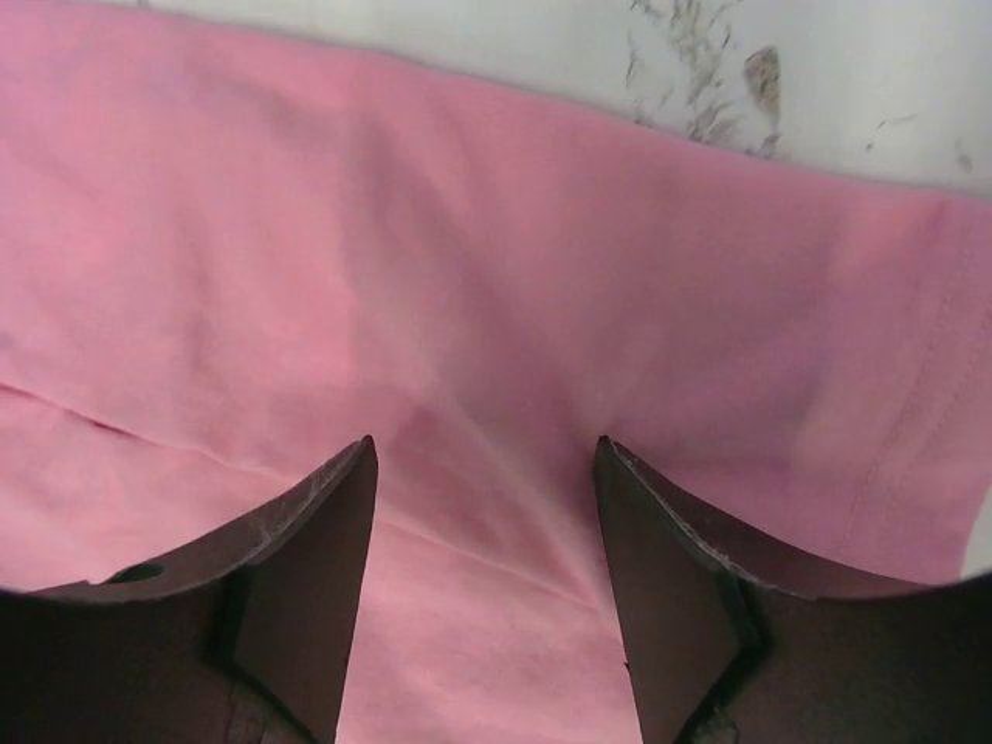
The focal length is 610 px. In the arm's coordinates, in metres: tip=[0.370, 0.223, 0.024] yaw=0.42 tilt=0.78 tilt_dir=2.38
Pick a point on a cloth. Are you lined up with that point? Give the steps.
Cloth: pixel (284, 248)
Spot straight below the gripper: (495, 450)
Error right in the image ≈ -0.060 m
Error up in the image ≈ 0.052 m
Image right, in the arm's axes = (cos(yaw), sin(yaw)) = (cos(0.42), sin(0.42)) = (0.913, 0.408)
Image up, in the arm's axes = (-sin(yaw), cos(yaw)) = (-0.408, 0.913)
Move = error right × image right + error up × image up = -0.060 × (0.913, 0.408) + 0.052 × (-0.408, 0.913) = (-0.076, 0.023) m
New position = tip + move = (0.370, 0.223) + (-0.076, 0.023) = (0.294, 0.246) m
Length of the move = √((-0.076)² + 0.023²) = 0.079 m
Lined up (within 0.02 m)? 0.079 ≥ 0.02, so no
